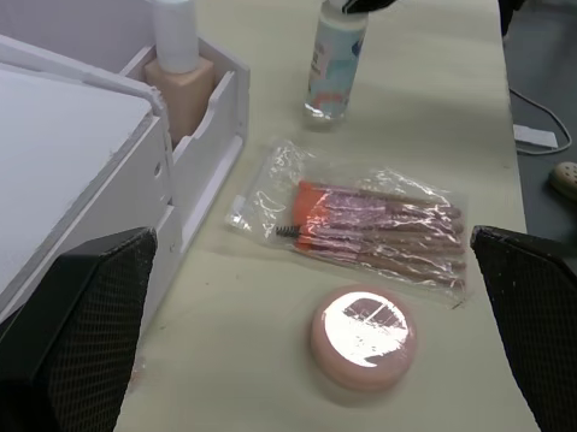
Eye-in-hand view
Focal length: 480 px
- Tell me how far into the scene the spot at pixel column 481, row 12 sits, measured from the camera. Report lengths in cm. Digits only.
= 51.0
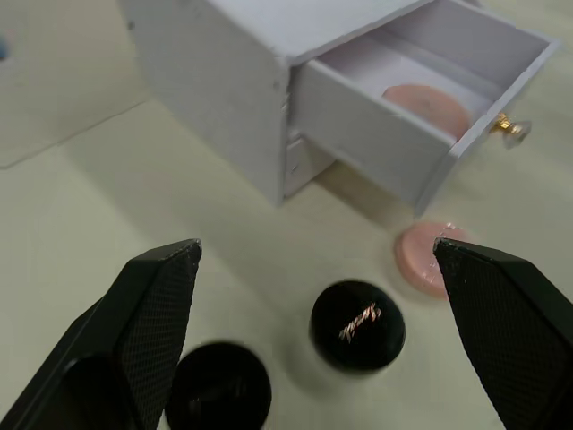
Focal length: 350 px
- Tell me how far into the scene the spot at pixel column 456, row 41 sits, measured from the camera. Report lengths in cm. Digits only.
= 25.4
